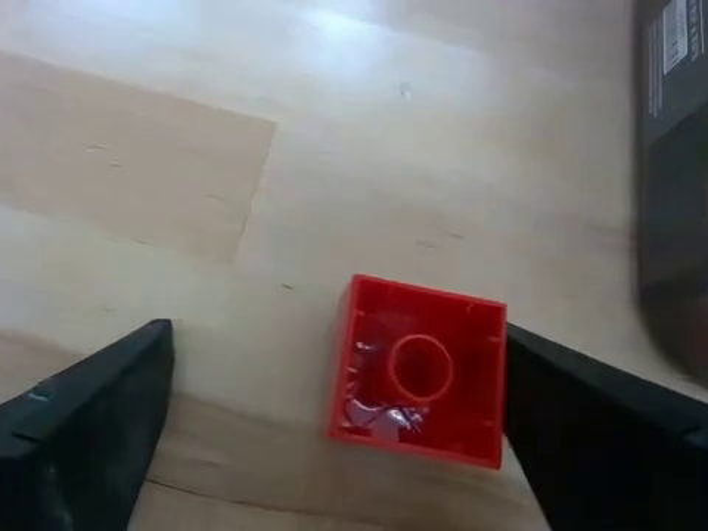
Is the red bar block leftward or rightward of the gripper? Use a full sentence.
Relative to my fingers, the red bar block is on my right.
